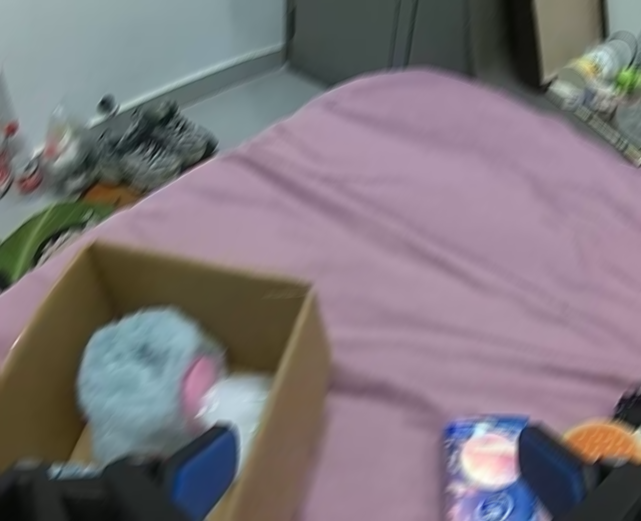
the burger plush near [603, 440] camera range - 256 mm
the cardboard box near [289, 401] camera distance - 245 mm
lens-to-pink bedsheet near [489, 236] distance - 431 mm
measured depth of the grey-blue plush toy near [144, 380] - 265 mm
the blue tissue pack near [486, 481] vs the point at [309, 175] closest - the blue tissue pack near [486, 481]
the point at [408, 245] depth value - 420 mm
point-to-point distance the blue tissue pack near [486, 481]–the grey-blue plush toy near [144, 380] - 199 mm
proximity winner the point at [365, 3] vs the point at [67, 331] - the point at [67, 331]
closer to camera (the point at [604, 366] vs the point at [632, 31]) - the point at [604, 366]
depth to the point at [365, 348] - 348 mm
